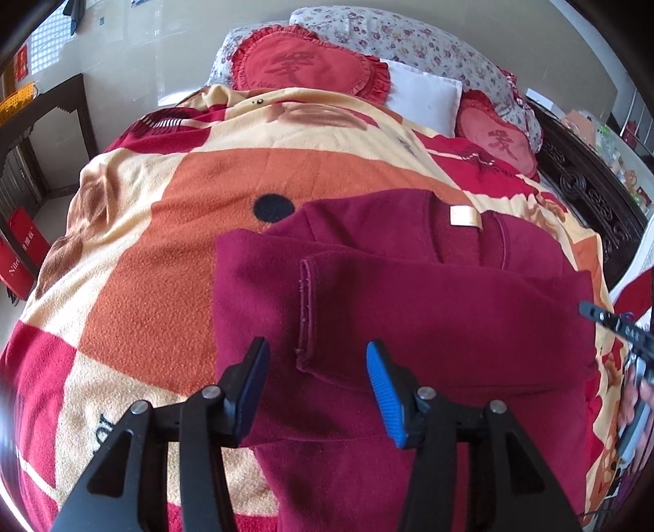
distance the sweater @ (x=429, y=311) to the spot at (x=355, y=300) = 5.2 centimetres
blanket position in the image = (x=135, y=254)
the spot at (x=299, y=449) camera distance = 12.1 centimetres
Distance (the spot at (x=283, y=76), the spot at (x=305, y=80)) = 5.9 centimetres
